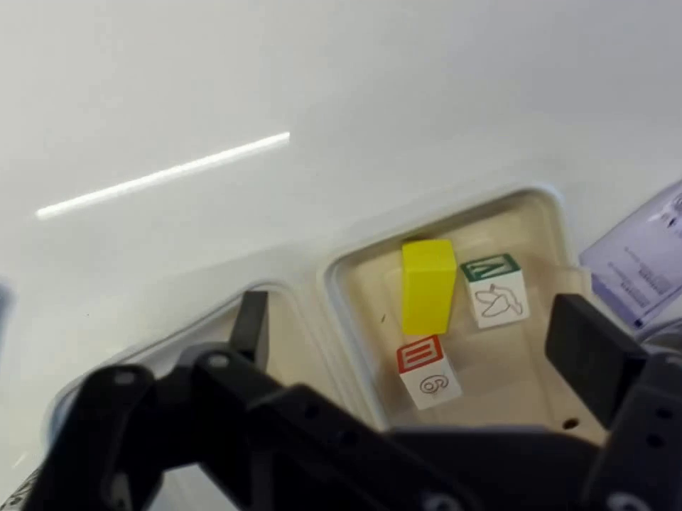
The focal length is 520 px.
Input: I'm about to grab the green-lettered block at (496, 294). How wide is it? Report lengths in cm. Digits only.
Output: 3.1
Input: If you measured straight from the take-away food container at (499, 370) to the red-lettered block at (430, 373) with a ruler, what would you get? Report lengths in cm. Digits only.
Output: 6.4
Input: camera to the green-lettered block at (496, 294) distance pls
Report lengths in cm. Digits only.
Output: 29.9
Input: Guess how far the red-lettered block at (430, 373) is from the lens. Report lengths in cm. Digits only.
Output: 32.4
